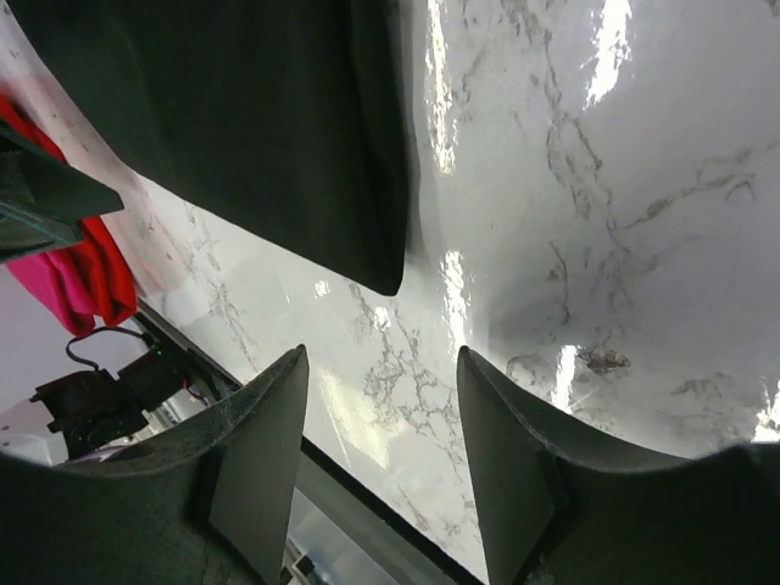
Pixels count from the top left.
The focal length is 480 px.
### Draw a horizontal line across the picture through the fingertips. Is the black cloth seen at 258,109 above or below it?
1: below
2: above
2

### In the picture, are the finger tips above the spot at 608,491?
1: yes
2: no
1

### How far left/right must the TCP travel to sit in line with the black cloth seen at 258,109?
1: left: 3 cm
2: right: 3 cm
1

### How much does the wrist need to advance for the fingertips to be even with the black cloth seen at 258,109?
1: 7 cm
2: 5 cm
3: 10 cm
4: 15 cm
2

